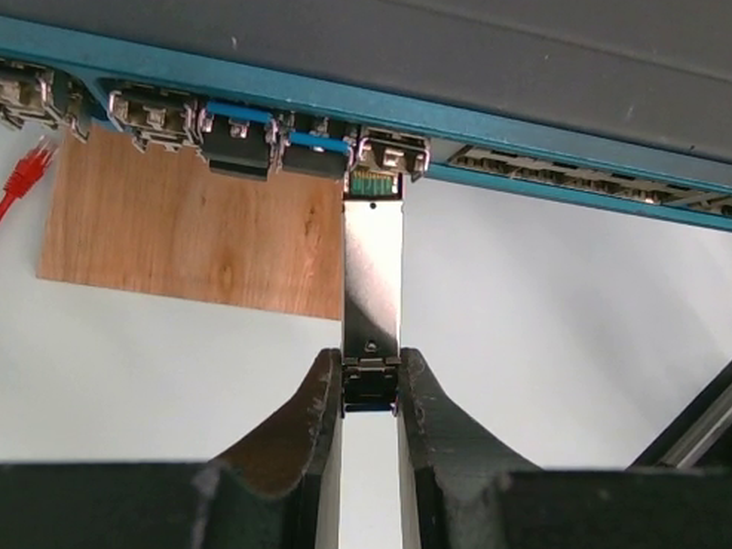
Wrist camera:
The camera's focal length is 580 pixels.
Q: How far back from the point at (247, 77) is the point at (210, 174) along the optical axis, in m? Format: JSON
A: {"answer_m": 0.286}
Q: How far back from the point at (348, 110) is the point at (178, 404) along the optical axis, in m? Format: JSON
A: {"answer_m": 0.279}
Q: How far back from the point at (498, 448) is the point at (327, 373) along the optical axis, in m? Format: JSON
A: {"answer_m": 0.039}
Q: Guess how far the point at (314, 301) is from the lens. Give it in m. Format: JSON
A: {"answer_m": 0.396}
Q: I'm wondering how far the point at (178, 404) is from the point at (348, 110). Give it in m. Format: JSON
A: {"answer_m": 0.324}
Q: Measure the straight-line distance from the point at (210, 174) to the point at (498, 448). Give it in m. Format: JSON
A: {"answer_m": 0.337}
